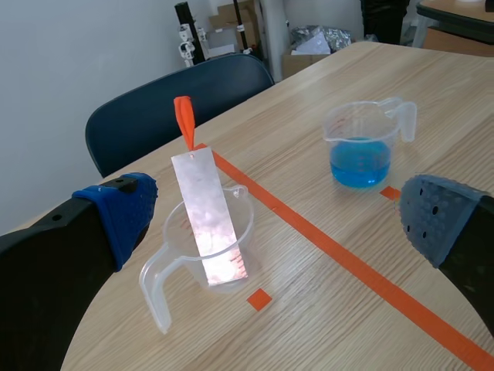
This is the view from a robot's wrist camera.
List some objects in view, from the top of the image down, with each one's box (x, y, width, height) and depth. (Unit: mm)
cardboard box: [209, 10, 42, 19], 2256 mm
cardboard box: [235, 22, 24, 27], 2378 mm
silver plastic bag: [291, 26, 60, 27], 2242 mm
cardboard box: [282, 50, 48, 29], 2256 mm
dark blue chair: [86, 54, 188, 123], 641 mm
clear plastic measuring cup: [323, 97, 94, 91], 435 mm
silver metal strip: [171, 148, 76, 138], 326 mm
orange tape: [213, 152, 281, 218], 250 mm
clear plastic measuring cup: [140, 186, 119, 147], 293 mm
orange tape: [380, 186, 21, 15], 392 mm
orange tape: [247, 288, 25, 23], 322 mm

